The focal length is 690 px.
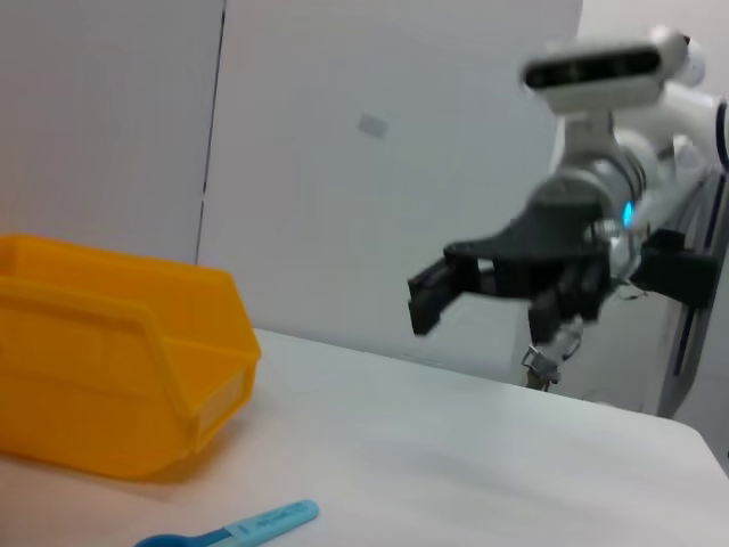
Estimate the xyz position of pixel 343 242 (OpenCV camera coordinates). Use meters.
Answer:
(-0.017, -0.041, 0.825)

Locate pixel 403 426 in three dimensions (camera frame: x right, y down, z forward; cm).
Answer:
(4.0, 13.2, 60.7)

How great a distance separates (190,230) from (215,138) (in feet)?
0.380

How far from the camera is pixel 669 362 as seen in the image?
6.411 feet

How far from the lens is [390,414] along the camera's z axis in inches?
24.79

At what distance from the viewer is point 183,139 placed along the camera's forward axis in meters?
0.790

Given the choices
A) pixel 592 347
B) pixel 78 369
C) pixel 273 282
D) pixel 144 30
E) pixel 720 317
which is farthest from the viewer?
pixel 592 347

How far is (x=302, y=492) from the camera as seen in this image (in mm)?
464

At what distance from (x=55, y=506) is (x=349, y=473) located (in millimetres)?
195

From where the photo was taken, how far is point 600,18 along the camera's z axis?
2.300 meters

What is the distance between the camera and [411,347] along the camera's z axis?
2.705 ft

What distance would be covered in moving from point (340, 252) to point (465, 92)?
9.10 inches

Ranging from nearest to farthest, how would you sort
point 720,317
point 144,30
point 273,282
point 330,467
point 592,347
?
1. point 330,467
2. point 144,30
3. point 273,282
4. point 720,317
5. point 592,347

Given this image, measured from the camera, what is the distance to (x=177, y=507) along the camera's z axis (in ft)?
1.385

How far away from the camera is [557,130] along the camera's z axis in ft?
2.513

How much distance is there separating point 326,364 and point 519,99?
35.8 cm

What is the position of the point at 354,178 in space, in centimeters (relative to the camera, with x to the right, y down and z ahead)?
(-0.3, -11.5, 81.2)

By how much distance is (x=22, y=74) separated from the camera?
53.9 cm

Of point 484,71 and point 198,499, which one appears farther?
point 484,71

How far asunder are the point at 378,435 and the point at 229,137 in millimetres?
433

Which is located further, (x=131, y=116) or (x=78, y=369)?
(x=131, y=116)

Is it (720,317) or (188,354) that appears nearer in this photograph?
(188,354)

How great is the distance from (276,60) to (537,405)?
1.589 ft
